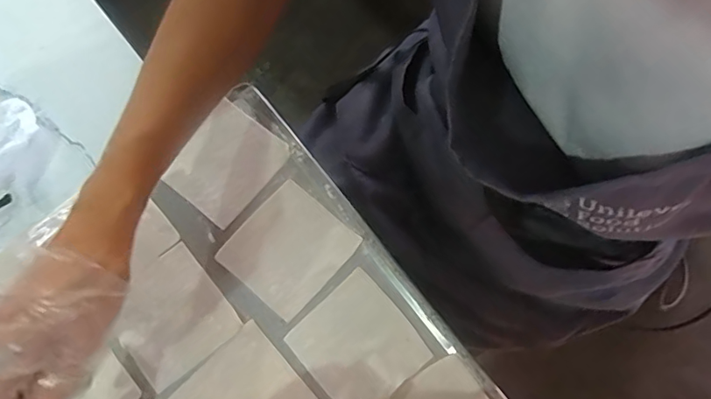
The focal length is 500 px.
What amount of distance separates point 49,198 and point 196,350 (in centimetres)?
17.6

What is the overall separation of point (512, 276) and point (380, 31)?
1034 millimetres

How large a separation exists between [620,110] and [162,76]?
258mm

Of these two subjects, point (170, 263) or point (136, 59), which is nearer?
point (170, 263)

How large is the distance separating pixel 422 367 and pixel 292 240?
0.132m

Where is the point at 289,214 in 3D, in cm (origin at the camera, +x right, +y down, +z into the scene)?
(-5.1, 1.2, 38.6)

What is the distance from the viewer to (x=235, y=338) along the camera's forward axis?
1.193ft

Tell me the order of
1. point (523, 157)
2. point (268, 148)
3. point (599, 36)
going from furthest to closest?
point (268, 148)
point (523, 157)
point (599, 36)

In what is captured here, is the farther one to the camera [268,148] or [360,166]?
[360,166]

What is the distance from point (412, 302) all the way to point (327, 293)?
0.063m

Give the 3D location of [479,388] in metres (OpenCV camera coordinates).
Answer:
(0.086, 0.130, 0.347)

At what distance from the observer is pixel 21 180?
0.398 metres

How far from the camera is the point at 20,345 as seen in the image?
25.1cm

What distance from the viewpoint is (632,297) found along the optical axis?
1.469 ft

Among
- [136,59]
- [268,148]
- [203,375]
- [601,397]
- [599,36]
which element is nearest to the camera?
[599,36]

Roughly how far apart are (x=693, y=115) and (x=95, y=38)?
17.76 inches

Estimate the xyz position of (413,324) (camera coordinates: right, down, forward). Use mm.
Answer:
(42, 90, 363)

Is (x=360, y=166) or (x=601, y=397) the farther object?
(x=601, y=397)

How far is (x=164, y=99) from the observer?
0.995ft

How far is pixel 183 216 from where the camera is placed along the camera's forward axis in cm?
38.9

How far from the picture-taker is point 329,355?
36.0 cm

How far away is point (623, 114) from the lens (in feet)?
0.816

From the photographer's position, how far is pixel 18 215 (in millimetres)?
400
